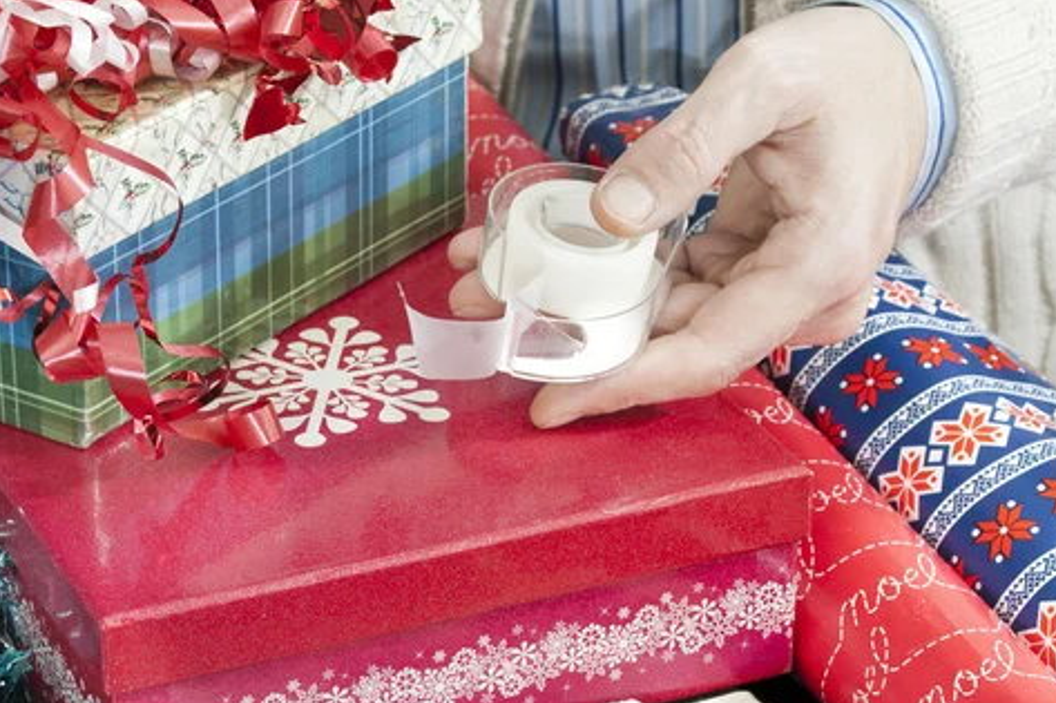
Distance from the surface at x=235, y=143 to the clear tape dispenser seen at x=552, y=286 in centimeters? about 9.2 cm
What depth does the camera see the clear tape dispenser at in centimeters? about 69.3 cm
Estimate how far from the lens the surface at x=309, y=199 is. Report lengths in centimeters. about 74.3 cm
